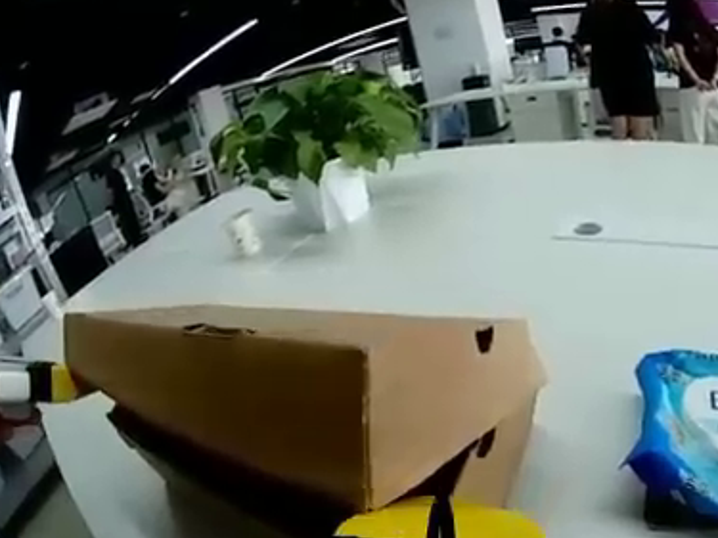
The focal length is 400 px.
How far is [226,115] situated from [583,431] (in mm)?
6986

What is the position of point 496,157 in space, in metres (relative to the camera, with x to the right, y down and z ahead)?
(0.325, -0.277, 0.921)

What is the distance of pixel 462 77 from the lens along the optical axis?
16.269 ft

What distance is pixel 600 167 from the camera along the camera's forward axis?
687 mm

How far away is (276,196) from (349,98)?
0.977 feet

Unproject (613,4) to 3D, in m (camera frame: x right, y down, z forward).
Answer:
(1.487, -1.774, 1.804)

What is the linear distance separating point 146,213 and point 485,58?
482.5cm

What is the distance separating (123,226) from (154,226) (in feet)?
1.44

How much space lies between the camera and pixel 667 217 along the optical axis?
437 mm

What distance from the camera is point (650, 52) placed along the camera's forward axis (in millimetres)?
1843

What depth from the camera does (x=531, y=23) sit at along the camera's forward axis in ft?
16.80

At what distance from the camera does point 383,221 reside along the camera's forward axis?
0.72 metres

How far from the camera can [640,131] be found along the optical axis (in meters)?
2.12

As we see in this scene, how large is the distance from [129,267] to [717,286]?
1.46 m

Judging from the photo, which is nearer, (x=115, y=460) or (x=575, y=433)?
(x=575, y=433)

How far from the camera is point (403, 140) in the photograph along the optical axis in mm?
681

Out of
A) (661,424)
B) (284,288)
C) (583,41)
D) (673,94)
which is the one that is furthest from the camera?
(583,41)

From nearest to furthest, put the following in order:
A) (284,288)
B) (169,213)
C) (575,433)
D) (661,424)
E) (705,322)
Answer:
1. (661,424)
2. (575,433)
3. (705,322)
4. (284,288)
5. (169,213)

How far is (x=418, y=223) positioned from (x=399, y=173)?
0.42 m

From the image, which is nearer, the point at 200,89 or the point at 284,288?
the point at 284,288

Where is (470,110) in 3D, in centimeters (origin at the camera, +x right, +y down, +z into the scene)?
(112.0, -173.3, 400.3)

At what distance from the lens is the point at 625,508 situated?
162mm

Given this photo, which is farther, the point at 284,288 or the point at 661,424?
the point at 284,288
